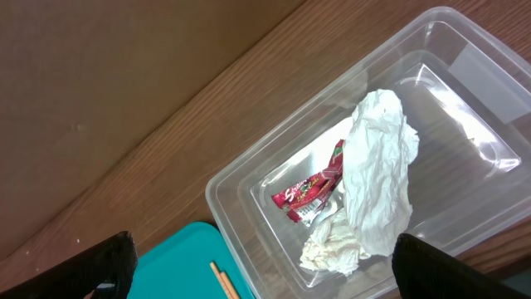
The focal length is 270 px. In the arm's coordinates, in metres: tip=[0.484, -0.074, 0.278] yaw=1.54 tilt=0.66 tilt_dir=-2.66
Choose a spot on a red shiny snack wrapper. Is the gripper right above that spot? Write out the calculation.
Red shiny snack wrapper: at (301, 199)
Spot straight below the gripper: (340, 202)
Gap right in the image ≈ -0.042 m
Gap up in the image ≈ 0.004 m
Image right, in the arm's axes = (cos(yaw), sin(yaw)) = (cos(1.54), sin(1.54)) = (0.031, 1.000)
Image up, in the arm's axes = (-sin(yaw), cos(yaw)) = (-1.000, 0.031)
Move = gap right × image right + gap up × image up = -0.042 × (0.031, 1.000) + 0.004 × (-1.000, 0.031) = (-0.005, -0.042) m
Goal = tip + move = (0.484, -0.074) + (-0.005, -0.042) = (0.479, -0.116) m
Distance to move = √((-0.005)² + (-0.042)²) = 0.042 m
Lined up (within 0.02 m)? 0.042 ≥ 0.02, so no
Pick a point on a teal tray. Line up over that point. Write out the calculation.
Teal tray: at (174, 274)
Spot straight below the gripper: (340, 202)
Gap right in the image ≈ -0.267 m
Gap up in the image ≈ -0.124 m
Image right, in the arm's axes = (cos(yaw), sin(yaw)) = (cos(1.54), sin(1.54)) = (0.031, 1.000)
Image up, in the arm's axes = (-sin(yaw), cos(yaw)) = (-1.000, 0.031)
Move = gap right × image right + gap up × image up = -0.267 × (0.031, 1.000) + (-0.124) × (-1.000, 0.031) = (0.116, -0.271) m
Goal = tip + move = (0.484, -0.074) + (0.116, -0.271) = (0.600, -0.345) m
Distance to move = √(0.116² + (-0.271)²) = 0.295 m
Lined up already (within 0.02 m)? 0.295 ≥ 0.02, so no
